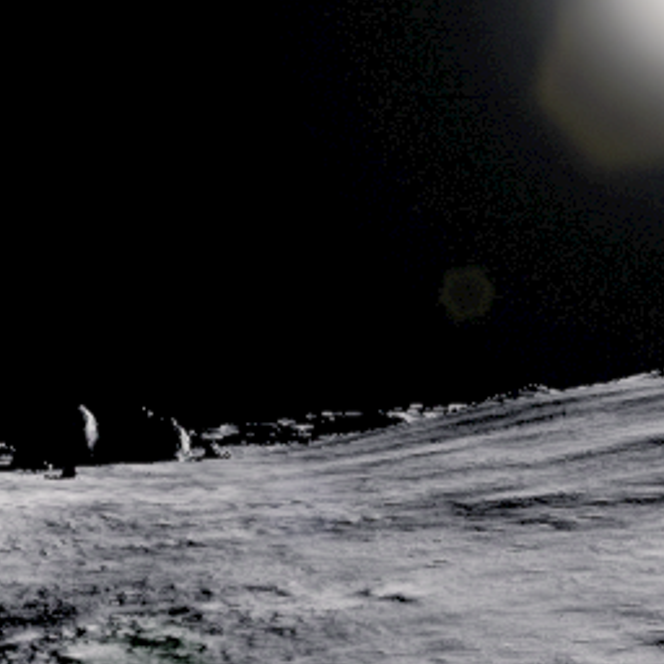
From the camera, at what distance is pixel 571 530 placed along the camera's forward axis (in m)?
21.9

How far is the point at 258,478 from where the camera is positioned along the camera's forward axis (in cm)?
6704

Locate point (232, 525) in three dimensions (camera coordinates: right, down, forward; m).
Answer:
(-3.97, 8.18, 34.03)

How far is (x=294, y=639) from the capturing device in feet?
50.4

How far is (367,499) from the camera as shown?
36307 millimetres

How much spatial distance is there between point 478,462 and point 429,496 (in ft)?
46.2

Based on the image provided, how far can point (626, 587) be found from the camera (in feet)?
47.4

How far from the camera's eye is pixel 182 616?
19.4 meters

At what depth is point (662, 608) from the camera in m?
12.5

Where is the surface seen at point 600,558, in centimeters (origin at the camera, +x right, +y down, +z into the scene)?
(590, 506, 1738)

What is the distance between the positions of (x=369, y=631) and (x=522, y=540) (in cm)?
804

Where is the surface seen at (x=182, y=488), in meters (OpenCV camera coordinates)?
(-10.62, 11.89, 60.94)

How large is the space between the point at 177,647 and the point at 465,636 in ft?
20.6

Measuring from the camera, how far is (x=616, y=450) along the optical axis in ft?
129

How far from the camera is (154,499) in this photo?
171ft

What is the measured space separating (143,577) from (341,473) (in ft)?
114
